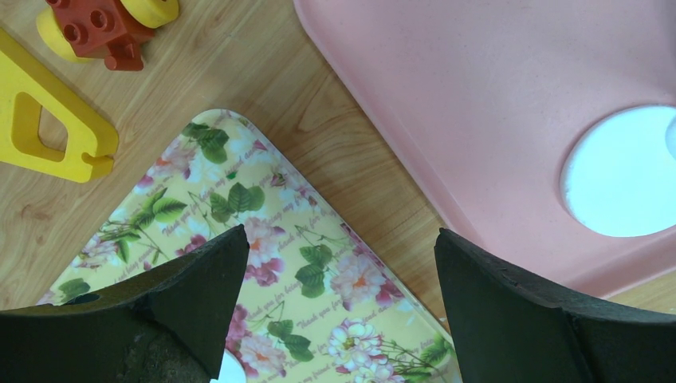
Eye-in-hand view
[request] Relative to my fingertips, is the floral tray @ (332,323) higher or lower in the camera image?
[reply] In the camera image, the floral tray @ (332,323) appears lower than the fingertips.
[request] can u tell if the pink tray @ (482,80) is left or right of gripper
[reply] I'm going with right.
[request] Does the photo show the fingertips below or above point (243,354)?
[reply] In the photo, the fingertips are above point (243,354).
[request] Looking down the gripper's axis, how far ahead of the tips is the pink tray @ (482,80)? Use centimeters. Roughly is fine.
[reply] 6 centimeters in the pointing direction.
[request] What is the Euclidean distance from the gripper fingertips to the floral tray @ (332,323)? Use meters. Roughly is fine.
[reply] 0.09 meters in a straight line.
